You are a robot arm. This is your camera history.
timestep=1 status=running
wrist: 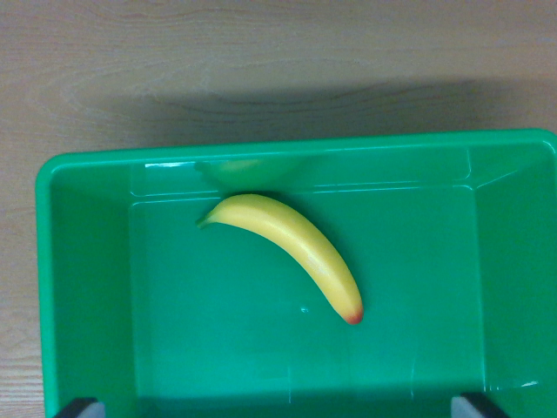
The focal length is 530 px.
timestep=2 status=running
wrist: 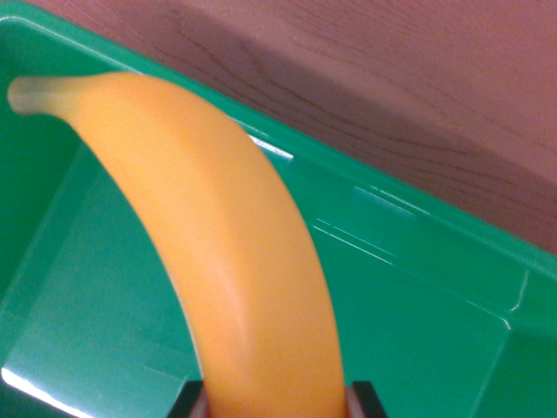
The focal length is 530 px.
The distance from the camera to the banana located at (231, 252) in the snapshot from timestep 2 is 12.0 cm.
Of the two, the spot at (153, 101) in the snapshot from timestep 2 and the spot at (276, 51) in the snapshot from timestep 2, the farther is the spot at (276, 51) in the snapshot from timestep 2.
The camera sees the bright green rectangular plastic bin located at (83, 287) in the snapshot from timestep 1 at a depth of 44.6 cm.
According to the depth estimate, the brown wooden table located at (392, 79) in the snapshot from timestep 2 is 40.6 cm from the camera.
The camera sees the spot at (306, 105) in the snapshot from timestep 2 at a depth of 40.2 cm.
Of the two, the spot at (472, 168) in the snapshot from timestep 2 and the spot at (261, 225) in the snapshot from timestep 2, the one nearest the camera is the spot at (261, 225) in the snapshot from timestep 2.
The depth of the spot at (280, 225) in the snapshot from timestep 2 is 12.8 cm.
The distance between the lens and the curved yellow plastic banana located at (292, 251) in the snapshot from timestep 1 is 49.8 cm.
